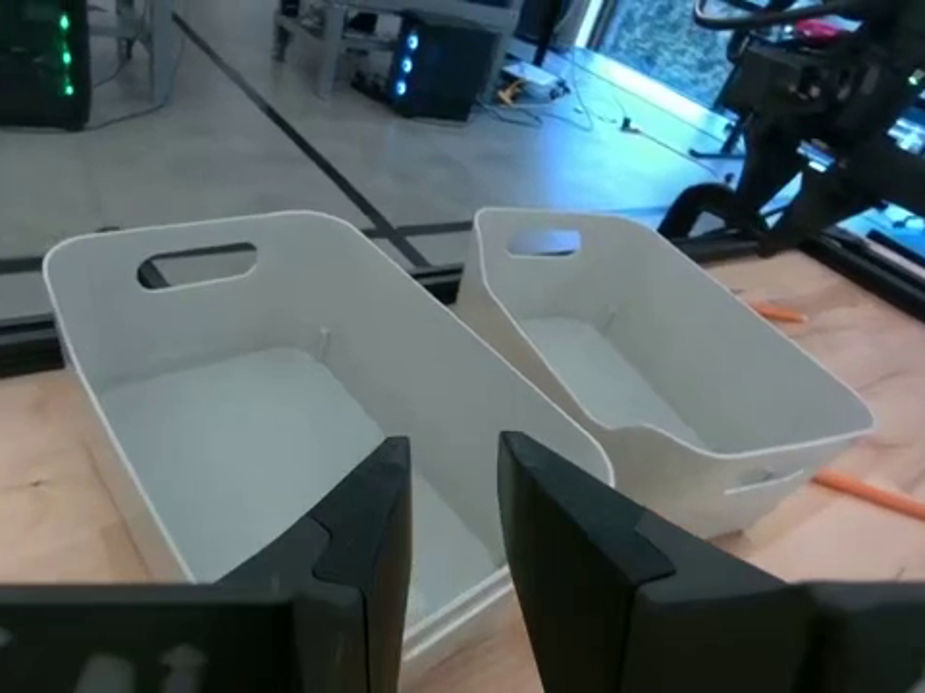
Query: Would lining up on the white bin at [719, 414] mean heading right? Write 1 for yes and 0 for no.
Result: 1
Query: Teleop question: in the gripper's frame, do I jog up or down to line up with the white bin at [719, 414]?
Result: down
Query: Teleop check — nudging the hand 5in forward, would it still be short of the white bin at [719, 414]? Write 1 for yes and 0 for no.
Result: 1
